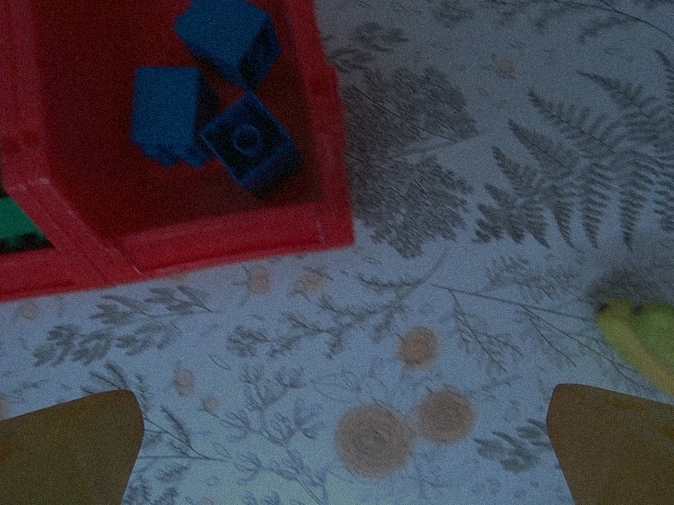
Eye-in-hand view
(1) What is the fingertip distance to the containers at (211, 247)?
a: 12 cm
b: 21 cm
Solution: a
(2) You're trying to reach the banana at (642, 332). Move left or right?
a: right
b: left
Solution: a
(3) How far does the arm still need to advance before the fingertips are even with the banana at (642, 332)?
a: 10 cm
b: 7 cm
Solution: b
